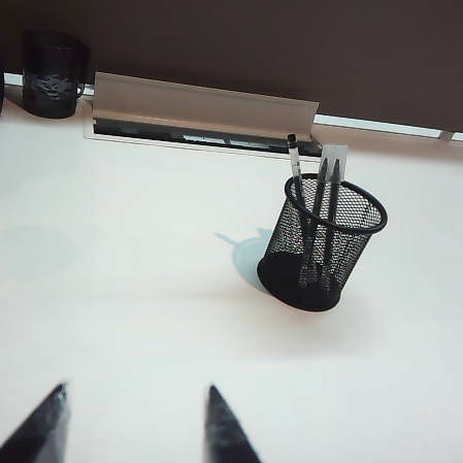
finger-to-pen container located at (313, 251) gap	329 mm
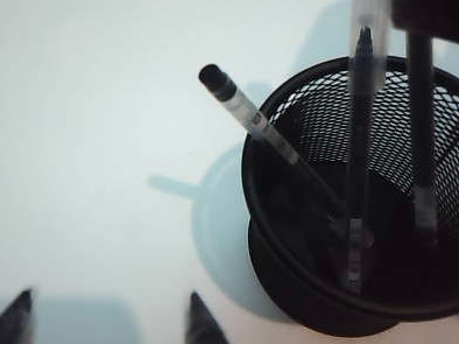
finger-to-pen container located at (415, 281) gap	190 mm
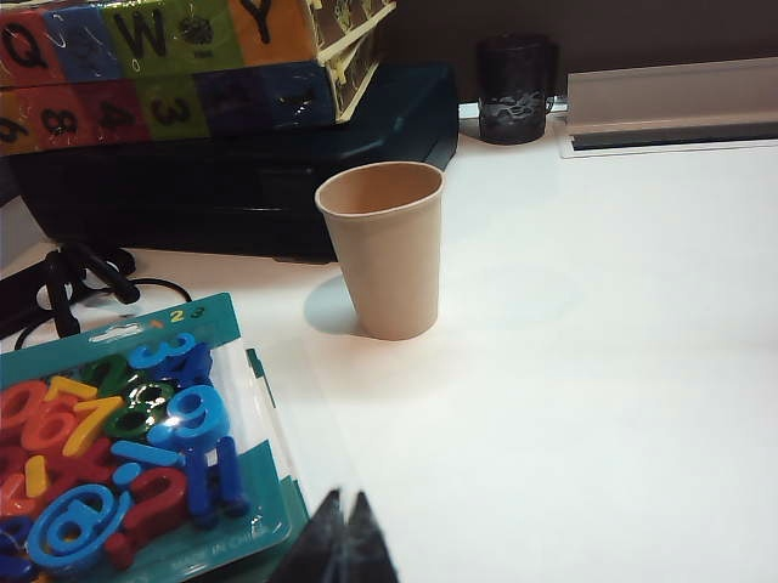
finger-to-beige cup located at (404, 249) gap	221 mm
